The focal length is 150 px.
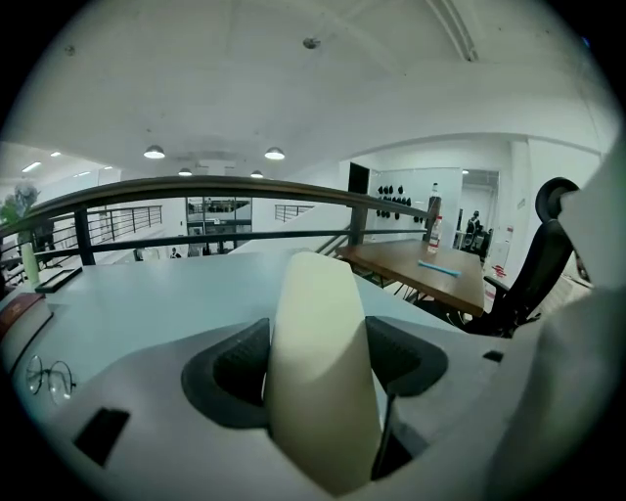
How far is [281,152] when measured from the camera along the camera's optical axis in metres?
3.23

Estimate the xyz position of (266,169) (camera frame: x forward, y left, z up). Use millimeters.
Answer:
(5354, 1944, 3174)

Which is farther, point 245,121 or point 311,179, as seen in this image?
point 311,179

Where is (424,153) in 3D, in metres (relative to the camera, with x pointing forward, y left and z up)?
(2.922, -2.839, 2.495)

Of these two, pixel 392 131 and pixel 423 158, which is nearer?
pixel 392 131

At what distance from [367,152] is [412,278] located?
290.3 centimetres

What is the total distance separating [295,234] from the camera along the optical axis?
2.352 feet

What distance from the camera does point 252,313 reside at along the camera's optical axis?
22.5 cm

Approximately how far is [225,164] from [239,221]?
8.515 feet

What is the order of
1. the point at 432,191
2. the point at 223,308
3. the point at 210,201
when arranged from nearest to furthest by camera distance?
the point at 223,308 < the point at 432,191 < the point at 210,201

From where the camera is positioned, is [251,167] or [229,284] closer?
[229,284]

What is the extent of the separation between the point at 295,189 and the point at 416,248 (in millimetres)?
824

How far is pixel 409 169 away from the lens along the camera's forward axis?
11.166 feet

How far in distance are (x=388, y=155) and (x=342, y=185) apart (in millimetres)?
1865

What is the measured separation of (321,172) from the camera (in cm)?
406.9

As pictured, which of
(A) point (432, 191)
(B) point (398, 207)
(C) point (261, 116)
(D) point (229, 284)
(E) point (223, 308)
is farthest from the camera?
(C) point (261, 116)

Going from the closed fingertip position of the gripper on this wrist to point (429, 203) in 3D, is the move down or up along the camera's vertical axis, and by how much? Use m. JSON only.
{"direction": "up", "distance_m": 0.688}

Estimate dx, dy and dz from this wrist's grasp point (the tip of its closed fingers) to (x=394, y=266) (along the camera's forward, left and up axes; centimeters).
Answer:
(39.8, -28.8, -1.4)

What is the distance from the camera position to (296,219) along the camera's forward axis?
86.74 inches

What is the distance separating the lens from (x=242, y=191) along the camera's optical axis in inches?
20.23

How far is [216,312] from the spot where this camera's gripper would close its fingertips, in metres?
0.21

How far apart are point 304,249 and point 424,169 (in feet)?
14.32

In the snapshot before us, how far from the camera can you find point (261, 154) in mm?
4449

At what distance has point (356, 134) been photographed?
2.40 metres

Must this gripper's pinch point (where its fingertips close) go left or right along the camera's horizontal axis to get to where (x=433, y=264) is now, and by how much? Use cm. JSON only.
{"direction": "right", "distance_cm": 51.6}

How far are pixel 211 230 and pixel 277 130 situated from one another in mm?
4921

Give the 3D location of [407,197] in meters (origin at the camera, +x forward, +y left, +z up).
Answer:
(3.655, -2.612, 1.460)
